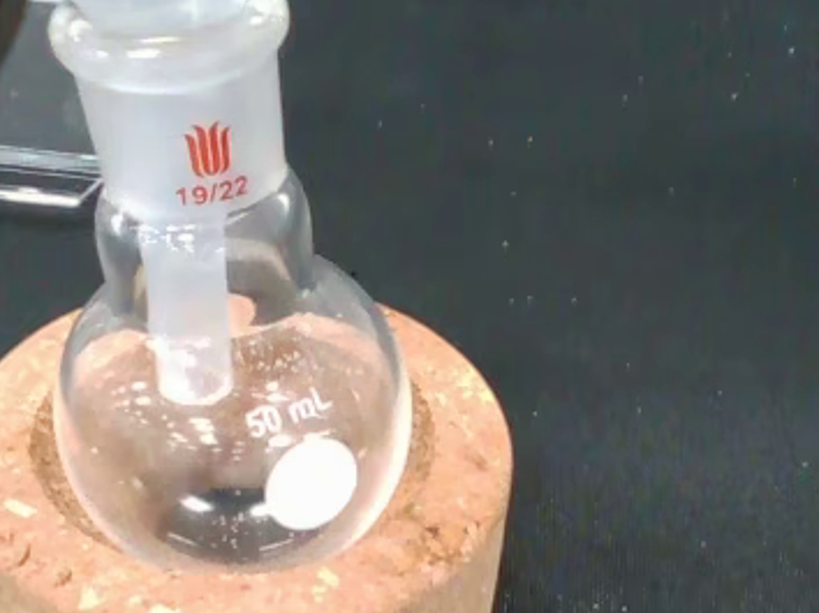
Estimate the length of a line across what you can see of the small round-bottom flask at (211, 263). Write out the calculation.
True span ≈ 6.5 cm
Endpoints: (180, 38), (254, 567)
Span in pixels = sqrt((254 - 180)^2 + (567 - 38)^2) = 534 px
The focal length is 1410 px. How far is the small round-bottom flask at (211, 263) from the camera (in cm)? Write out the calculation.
Distance from the camera = focal length * true span / span in pixels = 1410 * 6.5 / 534 = 17.2 cm
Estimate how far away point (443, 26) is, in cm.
36.8
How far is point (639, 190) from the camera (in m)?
0.313
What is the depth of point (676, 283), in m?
0.288
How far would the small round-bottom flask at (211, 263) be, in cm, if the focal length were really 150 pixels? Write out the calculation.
Distance from the camera = focal length * true span / span in pixels = 150 * 6.5 / 534 = 1.8 cm
